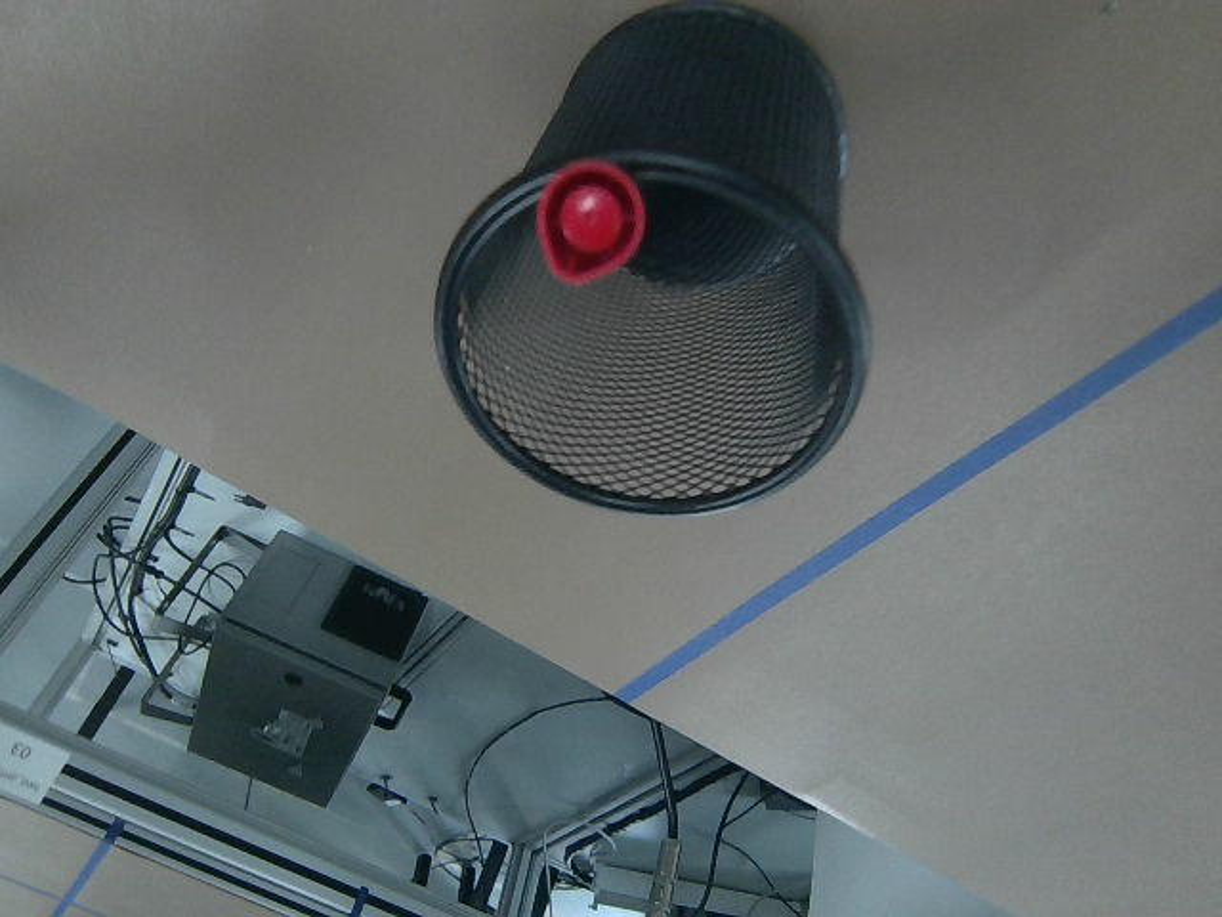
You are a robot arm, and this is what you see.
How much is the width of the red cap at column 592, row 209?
Roughly 0.019 m
